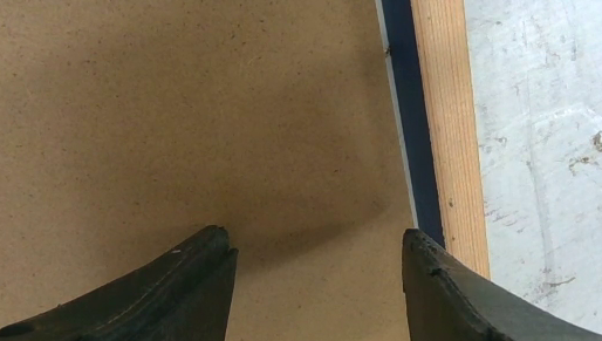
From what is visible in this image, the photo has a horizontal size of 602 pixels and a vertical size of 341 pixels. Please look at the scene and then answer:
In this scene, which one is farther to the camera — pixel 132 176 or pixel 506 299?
pixel 132 176

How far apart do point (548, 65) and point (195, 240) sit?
5.03 inches

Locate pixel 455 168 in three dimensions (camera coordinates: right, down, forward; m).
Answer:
(0.050, -0.001, 0.162)

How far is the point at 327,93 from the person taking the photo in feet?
0.475

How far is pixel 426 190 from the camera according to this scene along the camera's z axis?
0.538 ft

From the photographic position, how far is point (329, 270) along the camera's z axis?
0.547 feet

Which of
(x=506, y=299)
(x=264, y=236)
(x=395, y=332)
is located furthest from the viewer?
(x=395, y=332)

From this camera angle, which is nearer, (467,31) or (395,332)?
(467,31)

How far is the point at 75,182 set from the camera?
0.136 metres

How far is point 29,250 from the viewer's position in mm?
139

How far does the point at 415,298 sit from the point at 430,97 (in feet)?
0.203

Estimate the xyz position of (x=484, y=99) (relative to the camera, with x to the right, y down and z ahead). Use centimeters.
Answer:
(6.1, -2.4, 16.5)

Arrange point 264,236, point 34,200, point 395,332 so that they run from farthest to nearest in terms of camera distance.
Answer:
1. point 395,332
2. point 264,236
3. point 34,200

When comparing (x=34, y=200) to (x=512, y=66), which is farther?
(x=512, y=66)

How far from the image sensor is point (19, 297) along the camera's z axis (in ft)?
0.468

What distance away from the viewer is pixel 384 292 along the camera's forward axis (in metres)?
0.177

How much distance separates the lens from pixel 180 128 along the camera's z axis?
5.42 inches

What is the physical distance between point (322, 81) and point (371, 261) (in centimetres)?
6.5

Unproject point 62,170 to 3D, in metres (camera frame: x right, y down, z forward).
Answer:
(-0.061, 0.000, 0.134)

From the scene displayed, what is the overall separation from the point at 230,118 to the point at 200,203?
2.6 cm

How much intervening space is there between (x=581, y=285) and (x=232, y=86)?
172mm

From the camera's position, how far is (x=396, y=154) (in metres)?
0.158

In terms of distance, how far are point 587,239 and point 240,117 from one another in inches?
6.03
